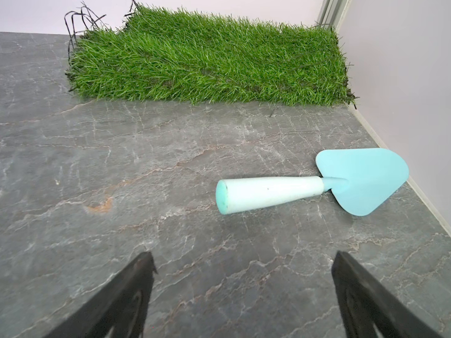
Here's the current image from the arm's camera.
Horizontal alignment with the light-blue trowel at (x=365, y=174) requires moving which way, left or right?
right
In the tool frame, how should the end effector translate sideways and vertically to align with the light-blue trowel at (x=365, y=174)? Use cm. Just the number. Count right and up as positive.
[12.6, -3.2]
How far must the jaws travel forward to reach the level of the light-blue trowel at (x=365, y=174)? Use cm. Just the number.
11.9
